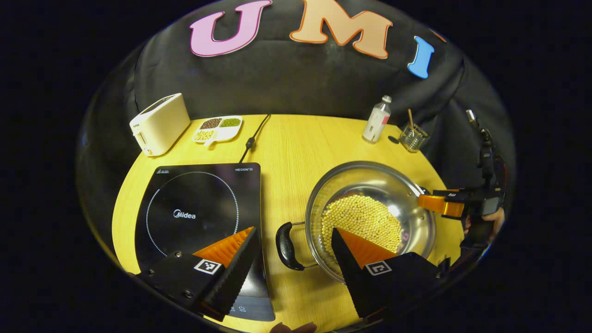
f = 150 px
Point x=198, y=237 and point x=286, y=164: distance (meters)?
0.259
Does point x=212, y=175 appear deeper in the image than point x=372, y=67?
No
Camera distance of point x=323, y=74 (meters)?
0.397
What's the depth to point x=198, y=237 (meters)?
0.161
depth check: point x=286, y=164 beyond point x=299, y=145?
No
